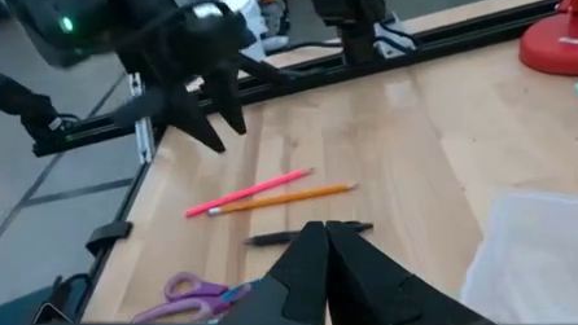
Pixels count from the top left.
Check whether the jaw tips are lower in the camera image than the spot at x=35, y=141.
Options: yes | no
yes
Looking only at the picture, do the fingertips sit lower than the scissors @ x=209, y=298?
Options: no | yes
no
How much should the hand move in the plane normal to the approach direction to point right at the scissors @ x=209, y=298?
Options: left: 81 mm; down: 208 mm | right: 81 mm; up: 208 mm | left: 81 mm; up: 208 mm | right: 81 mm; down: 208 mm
left: 81 mm; down: 208 mm
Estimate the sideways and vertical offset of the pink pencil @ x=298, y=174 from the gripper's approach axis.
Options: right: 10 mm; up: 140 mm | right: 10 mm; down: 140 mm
right: 10 mm; down: 140 mm
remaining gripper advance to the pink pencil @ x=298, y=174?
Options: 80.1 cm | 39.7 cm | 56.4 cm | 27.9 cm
39.7 cm
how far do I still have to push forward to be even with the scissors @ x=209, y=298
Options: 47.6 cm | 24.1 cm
24.1 cm
